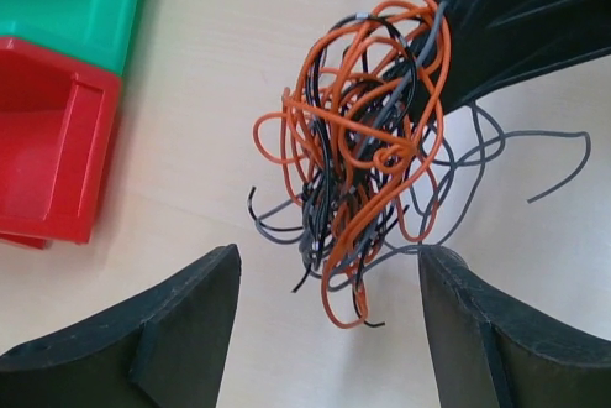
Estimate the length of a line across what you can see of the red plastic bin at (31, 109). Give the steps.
Real span ~ 12.2 cm
Edge pixels: (2, 236), (38, 47)
Span in pixels = sqrt((38 - 2)**2 + (236 - 47)**2) = 192 px
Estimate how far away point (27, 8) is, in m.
0.407
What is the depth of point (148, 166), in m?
0.344
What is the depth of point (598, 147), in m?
0.291
